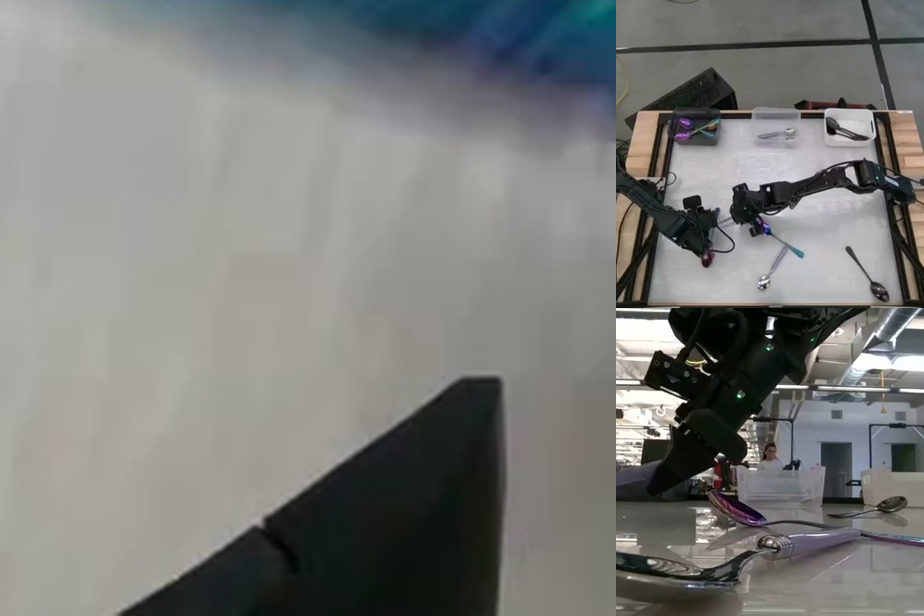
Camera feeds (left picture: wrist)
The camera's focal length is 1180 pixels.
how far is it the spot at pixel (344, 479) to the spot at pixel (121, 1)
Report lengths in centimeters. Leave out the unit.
6.4
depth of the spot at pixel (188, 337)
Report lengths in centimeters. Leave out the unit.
13.4
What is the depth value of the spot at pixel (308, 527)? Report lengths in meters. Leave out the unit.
0.078
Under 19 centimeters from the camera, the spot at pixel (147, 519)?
Yep
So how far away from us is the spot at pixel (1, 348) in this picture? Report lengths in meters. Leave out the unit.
0.146
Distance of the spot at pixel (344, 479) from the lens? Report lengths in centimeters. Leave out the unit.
8.6
